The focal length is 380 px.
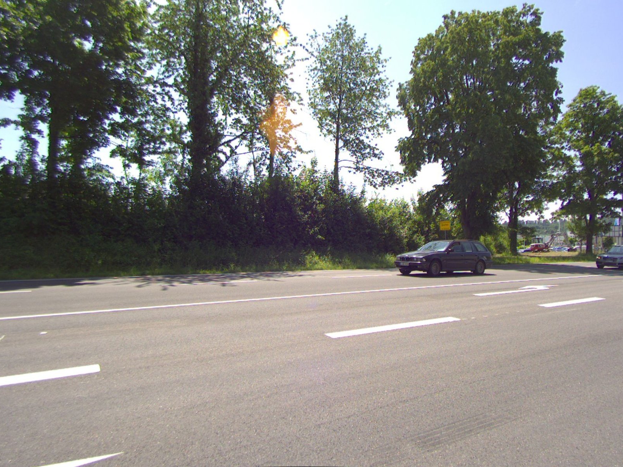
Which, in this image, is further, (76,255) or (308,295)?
(76,255)

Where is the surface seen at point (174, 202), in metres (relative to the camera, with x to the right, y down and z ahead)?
(-7.24, -1.59, 20.17)

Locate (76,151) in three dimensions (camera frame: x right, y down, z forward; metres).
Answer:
(-11.52, -3.87, 18.67)

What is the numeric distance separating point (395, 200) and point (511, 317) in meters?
27.3

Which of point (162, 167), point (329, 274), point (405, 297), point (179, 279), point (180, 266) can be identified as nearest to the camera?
point (405, 297)

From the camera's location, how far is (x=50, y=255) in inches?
608

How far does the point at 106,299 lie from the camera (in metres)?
7.80

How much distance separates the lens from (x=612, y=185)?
41987 millimetres

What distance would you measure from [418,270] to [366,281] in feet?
18.8

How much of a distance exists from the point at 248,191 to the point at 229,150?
252 centimetres

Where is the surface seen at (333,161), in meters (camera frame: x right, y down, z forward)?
(1.60, -5.15, 28.64)

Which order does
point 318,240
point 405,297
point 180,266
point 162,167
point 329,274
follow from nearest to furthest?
point 405,297, point 329,274, point 180,266, point 162,167, point 318,240

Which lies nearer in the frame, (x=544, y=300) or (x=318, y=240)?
(x=544, y=300)

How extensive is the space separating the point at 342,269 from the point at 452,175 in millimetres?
14808

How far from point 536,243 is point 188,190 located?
197 feet

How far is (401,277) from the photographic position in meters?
13.2

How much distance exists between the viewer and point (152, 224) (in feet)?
61.2

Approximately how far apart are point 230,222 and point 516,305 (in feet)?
50.9

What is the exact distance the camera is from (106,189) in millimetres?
18364

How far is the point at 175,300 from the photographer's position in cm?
798

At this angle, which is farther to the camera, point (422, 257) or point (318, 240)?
point (318, 240)

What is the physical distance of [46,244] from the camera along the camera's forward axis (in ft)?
52.0

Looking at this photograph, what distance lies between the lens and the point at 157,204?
19.1 metres
